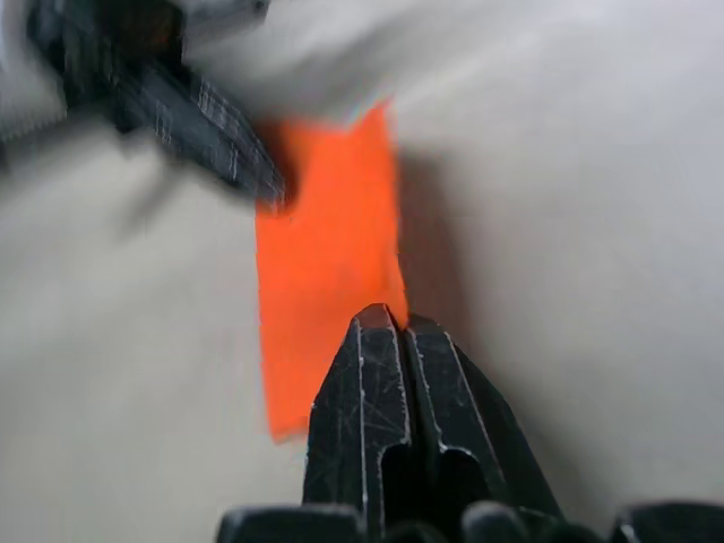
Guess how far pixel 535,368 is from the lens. The camera is 0.098 m from pixel 535,368.
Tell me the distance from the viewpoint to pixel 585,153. The camera is 0.123 m from pixel 585,153.
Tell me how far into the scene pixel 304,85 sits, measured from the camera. Roughly 0.185 m.
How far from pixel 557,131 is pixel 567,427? I'd say 0.084 m.
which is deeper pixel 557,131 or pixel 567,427 Pixel 557,131 is farther.
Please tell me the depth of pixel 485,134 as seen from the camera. It's roughly 0.138 m from the lens.
